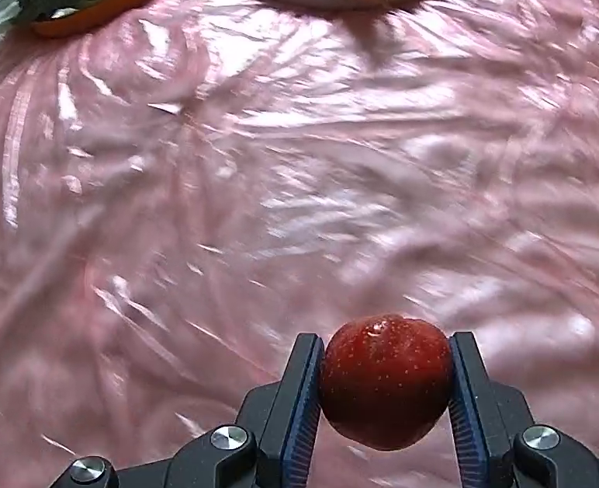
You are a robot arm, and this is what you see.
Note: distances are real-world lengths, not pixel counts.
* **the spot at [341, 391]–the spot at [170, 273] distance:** 10.3 centimeters.
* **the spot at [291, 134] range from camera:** 21.4 centimeters.
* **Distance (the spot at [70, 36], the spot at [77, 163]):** 15.1 centimeters.
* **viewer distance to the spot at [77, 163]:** 21.5 centimeters.
